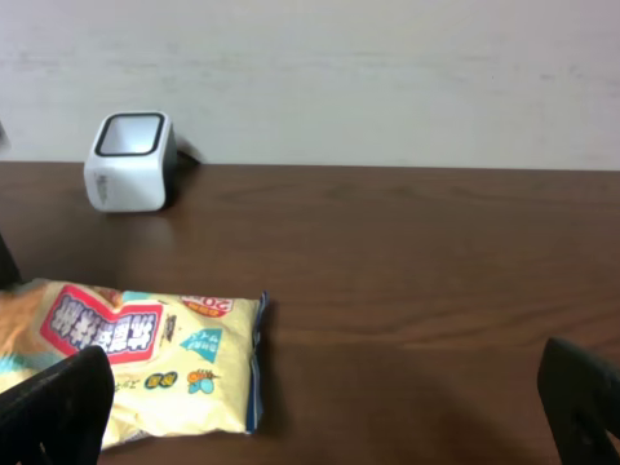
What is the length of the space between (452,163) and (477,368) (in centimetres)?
35.9

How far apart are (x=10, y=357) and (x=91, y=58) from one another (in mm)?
413

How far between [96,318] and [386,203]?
0.335 m

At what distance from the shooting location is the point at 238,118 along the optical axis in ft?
1.846

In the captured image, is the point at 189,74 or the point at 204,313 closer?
the point at 204,313

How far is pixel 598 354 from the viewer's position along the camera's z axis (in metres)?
0.301

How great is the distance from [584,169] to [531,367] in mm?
415

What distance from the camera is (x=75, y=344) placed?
275 mm

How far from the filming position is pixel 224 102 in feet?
1.813

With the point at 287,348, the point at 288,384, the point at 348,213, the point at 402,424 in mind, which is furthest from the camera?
the point at 348,213

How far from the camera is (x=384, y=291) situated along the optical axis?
0.365 m

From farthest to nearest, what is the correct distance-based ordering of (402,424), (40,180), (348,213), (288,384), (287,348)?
(40,180) → (348,213) → (287,348) → (288,384) → (402,424)

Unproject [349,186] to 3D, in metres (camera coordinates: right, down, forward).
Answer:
(0.051, -0.059, 0.542)

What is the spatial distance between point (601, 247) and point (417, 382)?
0.905 feet

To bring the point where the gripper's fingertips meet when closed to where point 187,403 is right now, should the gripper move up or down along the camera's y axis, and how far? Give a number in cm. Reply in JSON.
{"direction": "down", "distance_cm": 6.0}

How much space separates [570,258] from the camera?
0.404 metres

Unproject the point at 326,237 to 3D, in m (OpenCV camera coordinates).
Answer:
(0.017, 0.005, 0.440)

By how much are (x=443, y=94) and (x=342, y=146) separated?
146mm

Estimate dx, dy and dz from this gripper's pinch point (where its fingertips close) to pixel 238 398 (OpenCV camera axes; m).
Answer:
(-0.042, 0.058, 0.140)

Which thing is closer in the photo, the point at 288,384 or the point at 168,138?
the point at 288,384

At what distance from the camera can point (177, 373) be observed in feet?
0.805

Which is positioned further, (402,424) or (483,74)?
(483,74)

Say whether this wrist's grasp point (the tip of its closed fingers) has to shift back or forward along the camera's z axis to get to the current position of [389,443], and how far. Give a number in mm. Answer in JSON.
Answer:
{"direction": "forward", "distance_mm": 152}

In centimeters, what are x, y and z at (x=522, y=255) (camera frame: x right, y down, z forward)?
(21.0, 2.2, 40.9)

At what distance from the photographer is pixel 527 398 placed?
10.68 inches

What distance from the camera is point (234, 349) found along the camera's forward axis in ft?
0.857

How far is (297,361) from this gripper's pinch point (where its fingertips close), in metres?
0.215
